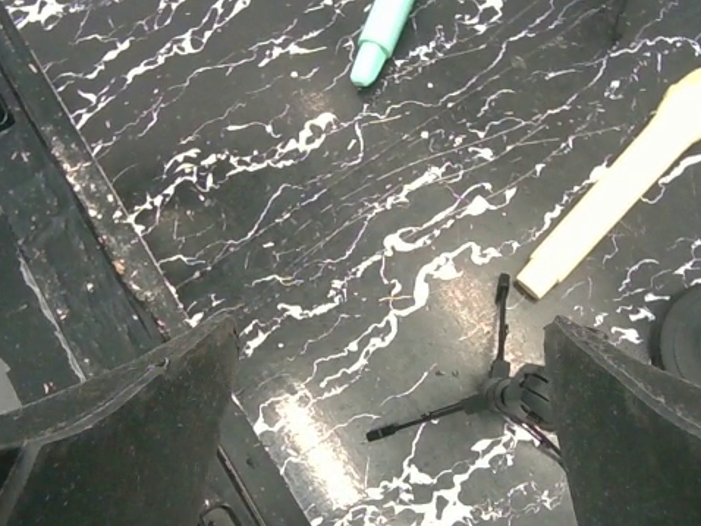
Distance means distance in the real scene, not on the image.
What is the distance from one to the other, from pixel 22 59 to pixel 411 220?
0.42m

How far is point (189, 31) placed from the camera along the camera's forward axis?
1.844ft

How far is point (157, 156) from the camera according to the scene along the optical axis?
536mm

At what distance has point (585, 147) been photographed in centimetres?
47.5

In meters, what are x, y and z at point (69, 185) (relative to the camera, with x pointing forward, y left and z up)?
(0.548, 0.259, 0.072)

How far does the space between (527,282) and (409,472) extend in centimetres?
17.2

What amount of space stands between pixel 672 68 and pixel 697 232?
0.15 m

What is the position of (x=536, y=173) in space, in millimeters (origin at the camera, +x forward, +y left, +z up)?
(477, -158, 76)

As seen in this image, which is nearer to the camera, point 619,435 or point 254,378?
point 619,435

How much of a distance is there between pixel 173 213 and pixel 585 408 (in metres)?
0.46

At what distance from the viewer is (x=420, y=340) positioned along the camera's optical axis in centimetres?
46.1

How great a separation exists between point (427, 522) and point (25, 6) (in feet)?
2.04

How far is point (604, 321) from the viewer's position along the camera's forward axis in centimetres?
44.1

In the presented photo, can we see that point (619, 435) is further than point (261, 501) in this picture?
No

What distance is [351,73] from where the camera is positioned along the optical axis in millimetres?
525

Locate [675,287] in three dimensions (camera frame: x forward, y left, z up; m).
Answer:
(0.438, -0.258, -0.020)

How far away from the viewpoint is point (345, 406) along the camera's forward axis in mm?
458

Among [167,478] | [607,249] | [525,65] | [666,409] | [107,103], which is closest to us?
[666,409]

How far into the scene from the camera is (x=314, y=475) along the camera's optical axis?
45.0 cm

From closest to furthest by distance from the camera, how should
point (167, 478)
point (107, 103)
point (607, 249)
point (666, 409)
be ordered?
1. point (666, 409)
2. point (167, 478)
3. point (607, 249)
4. point (107, 103)

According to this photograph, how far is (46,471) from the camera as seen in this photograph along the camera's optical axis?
0.07m

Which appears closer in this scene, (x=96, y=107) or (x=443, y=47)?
(x=443, y=47)

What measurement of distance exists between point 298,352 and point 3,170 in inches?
13.23
